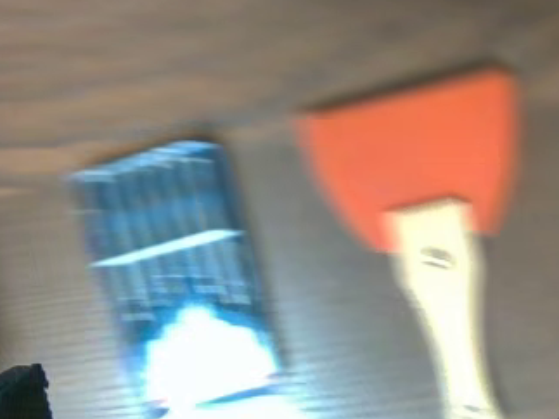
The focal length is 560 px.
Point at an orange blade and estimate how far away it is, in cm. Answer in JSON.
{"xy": [416, 146], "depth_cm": 27.0}
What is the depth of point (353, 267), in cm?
28.0
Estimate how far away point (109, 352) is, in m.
0.296
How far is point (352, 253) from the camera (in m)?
0.280
